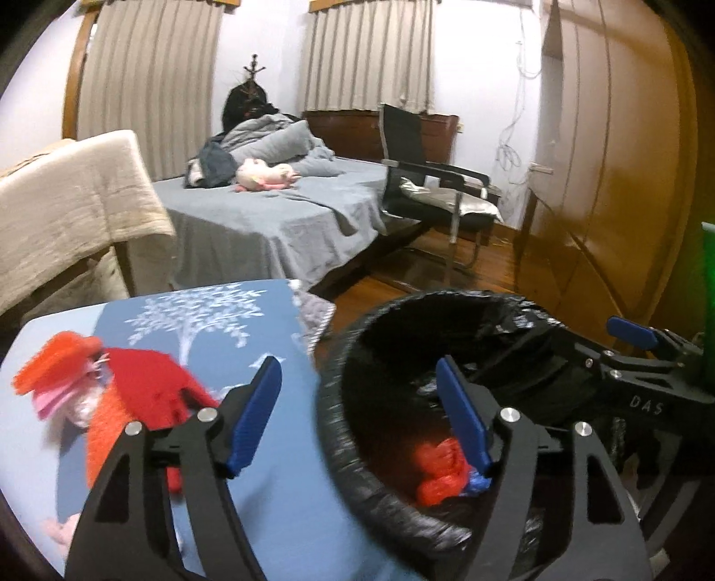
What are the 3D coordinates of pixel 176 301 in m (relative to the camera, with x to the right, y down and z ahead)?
(-0.262, 0.011, 0.332)

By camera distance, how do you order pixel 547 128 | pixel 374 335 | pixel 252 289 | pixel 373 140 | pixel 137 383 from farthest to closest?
1. pixel 373 140
2. pixel 547 128
3. pixel 252 289
4. pixel 374 335
5. pixel 137 383

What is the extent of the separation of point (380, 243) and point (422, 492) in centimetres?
135.1

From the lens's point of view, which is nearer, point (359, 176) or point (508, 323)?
point (508, 323)

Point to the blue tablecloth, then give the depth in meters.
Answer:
(268, 309), 0.344 meters

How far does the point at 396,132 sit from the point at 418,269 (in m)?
0.789

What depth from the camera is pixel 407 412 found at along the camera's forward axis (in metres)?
0.335

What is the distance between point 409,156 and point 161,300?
4.392 ft

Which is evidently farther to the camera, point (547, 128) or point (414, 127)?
point (547, 128)

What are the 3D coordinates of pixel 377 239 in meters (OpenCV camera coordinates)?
(0.093, -0.288, 1.432)

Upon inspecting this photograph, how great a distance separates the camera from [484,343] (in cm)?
36.2

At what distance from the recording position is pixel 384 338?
1.084ft

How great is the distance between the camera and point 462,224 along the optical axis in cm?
109.4

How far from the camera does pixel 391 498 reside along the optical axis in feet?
0.463

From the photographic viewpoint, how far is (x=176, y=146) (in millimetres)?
1923

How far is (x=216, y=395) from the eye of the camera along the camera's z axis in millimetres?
222

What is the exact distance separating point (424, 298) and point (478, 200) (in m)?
1.113

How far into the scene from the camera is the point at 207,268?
100.6 cm
